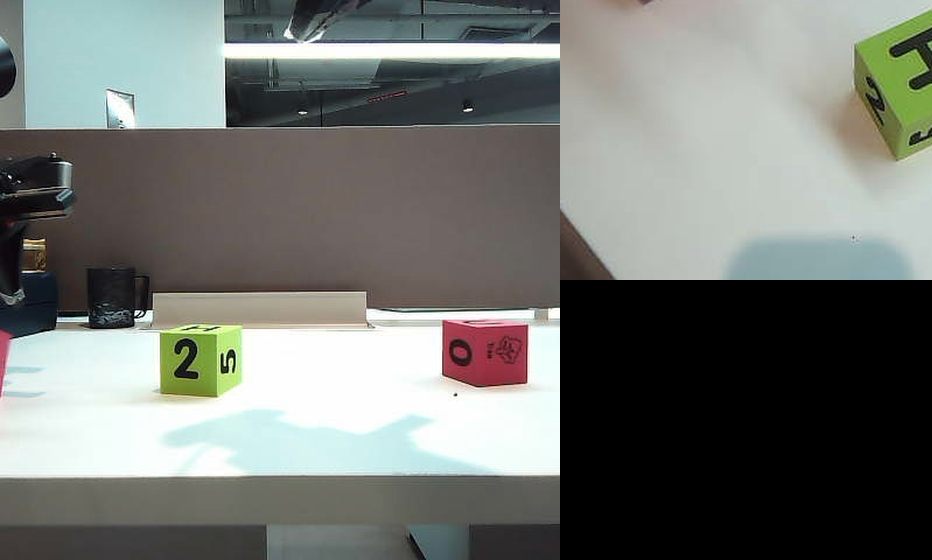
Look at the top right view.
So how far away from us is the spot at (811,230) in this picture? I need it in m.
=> 0.341m.
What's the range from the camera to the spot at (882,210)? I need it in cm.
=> 33.9cm.
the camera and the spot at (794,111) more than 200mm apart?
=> Yes.
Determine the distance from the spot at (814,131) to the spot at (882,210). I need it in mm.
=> 58mm.
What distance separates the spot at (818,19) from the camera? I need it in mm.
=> 386mm.
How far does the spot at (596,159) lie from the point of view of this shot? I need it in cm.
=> 37.4cm.
